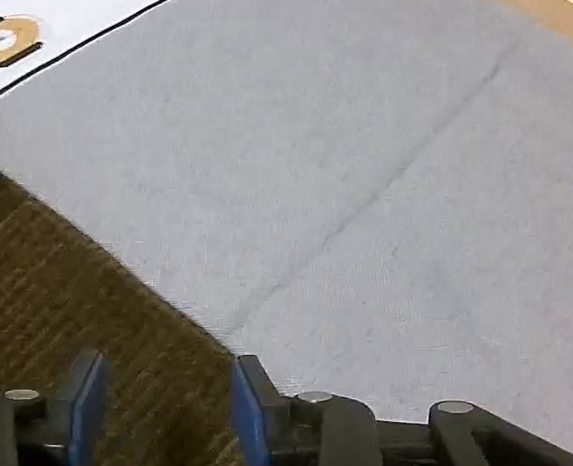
From this vantage point, how far off is the point at (434, 311)?
[A] 0.097 m
[B] 0.172 m
[C] 0.305 m
[D] 0.540 m
C
please estimate depth for the point at (24, 85)
[A] 0.553 m
[B] 0.361 m
[C] 0.846 m
[D] 0.236 m
B
farther from camera: the point at (371, 63) than the point at (187, 311)?
[A] No
[B] Yes
B
What distance separates the point at (328, 153) from the point at (187, 311)?
[A] 0.130 m
[B] 0.089 m
A
